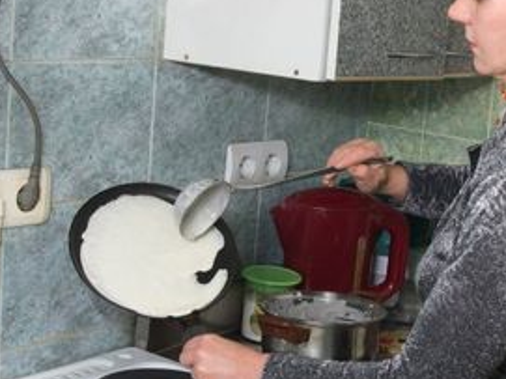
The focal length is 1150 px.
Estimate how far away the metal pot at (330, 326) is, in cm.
178.4
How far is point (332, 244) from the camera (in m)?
2.096
